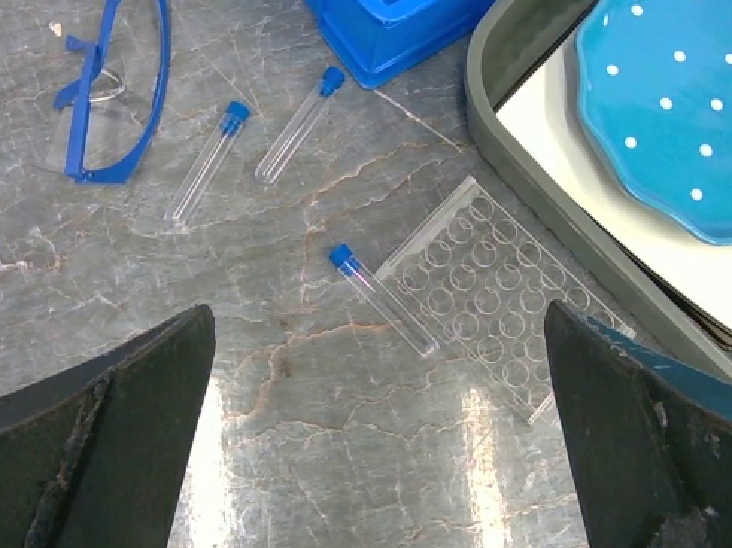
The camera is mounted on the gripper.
What depth would a depth sensor at the camera report for the spot at column 652, row 20? A rough figure will do.

35 centimetres

Distance from camera: which is greater, the spot at column 580, row 231 or the spot at column 334, row 30?

The spot at column 334, row 30

What's the camera depth reading for the spot at column 692, row 37? A rough figure will do.

35 centimetres

What's the depth to the spot at column 164, row 355? A rough figure will do.

12 centimetres

How much distance separates the camera from the spot at column 125, row 171? A rough figure will do.

33 centimetres

In this picture, how far from the camera is the spot at column 301, row 2? A rough figure will do.

38 centimetres

